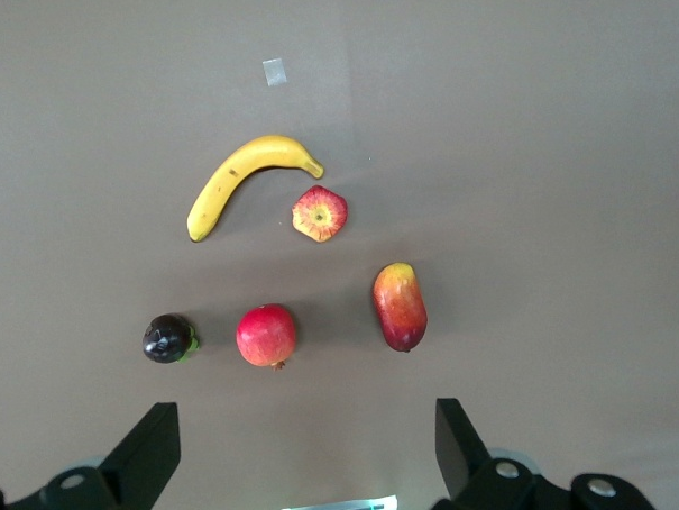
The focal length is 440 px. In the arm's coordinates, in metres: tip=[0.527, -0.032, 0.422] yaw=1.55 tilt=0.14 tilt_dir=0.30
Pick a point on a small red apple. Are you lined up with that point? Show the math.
Small red apple: at (320, 213)
Where the gripper would land: (315, 230)
Offset right in the image ≈ 0.007 m
Offset up in the image ≈ 0.019 m
Image right, in the arm's axes = (cos(yaw), sin(yaw)) = (cos(1.55), sin(1.55)) = (0.021, 1.000)
Image up, in the arm's axes = (-sin(yaw), cos(yaw)) = (-1.000, 0.021)
Move = offset right × image right + offset up × image up = 0.007 × (0.021, 1.000) + 0.019 × (-1.000, 0.021) = (-0.019, 0.007) m
Target = tip + move = (0.527, -0.032) + (-0.019, 0.007) = (0.508, -0.025) m
Length of the move = √((-0.019)² + 0.007²) = 0.02025 m
Lined up (within 0.02 m)? 0.02025 ≥ 0.02, so no
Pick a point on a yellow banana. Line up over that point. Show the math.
Yellow banana: at (230, 176)
Where the gripper would land: (315, 230)
Offset right in the image ≈ -0.101 m
Offset up in the image ≈ 0.065 m
Image right, in the arm's axes = (cos(yaw), sin(yaw)) = (cos(1.55), sin(1.55)) = (0.021, 1.000)
Image up, in the arm's axes = (-sin(yaw), cos(yaw)) = (-1.000, 0.021)
Move = offset right × image right + offset up × image up = -0.101 × (0.021, 1.000) + 0.065 × (-1.000, 0.021) = (-0.067, -0.100) m
Target = tip + move = (0.527, -0.032) + (-0.067, -0.100) = (0.460, -0.132) m
Length of the move = √((-0.067)² + (-0.100)²) = 0.120 m
Lined up before moving (within 0.02 m)? 0.120 ≥ 0.02, so no
